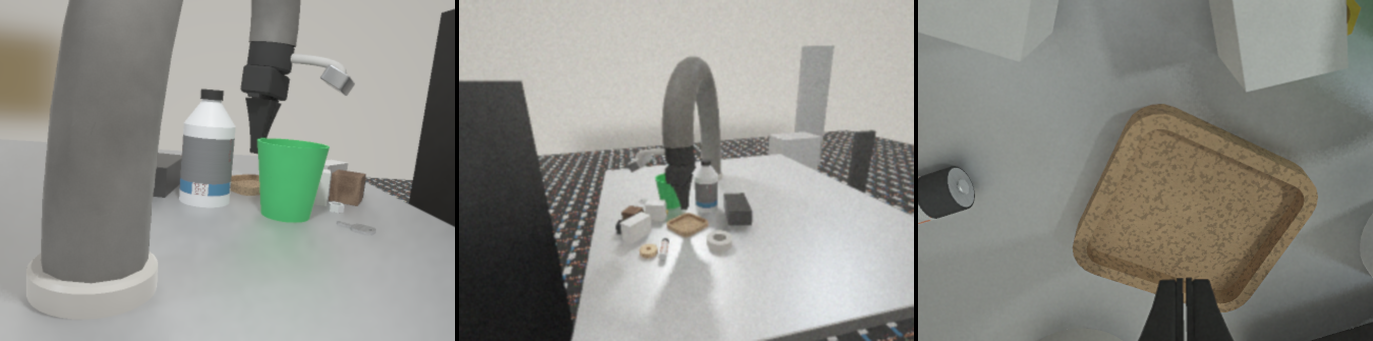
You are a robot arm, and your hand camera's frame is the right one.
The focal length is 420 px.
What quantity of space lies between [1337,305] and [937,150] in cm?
21.2

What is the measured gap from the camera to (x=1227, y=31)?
0.130m

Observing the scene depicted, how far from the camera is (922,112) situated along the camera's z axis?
0.173 meters

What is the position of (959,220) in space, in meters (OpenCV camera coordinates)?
(-0.082, 0.022, 0.196)

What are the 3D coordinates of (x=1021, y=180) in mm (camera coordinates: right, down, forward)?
(-53, 4, 187)

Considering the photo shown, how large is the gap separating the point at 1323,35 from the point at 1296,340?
18.7 cm

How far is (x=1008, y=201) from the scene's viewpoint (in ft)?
0.630

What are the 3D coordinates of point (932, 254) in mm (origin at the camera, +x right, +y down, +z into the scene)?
(-97, 39, 204)

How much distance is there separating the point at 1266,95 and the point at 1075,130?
8.0 cm

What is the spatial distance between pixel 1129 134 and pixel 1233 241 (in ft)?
0.252

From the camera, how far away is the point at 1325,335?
236 mm

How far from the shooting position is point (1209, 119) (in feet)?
0.576

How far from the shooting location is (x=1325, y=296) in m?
0.222

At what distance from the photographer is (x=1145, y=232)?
19.7 centimetres

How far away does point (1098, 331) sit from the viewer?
228 millimetres

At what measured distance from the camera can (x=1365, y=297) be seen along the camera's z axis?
22.4 centimetres
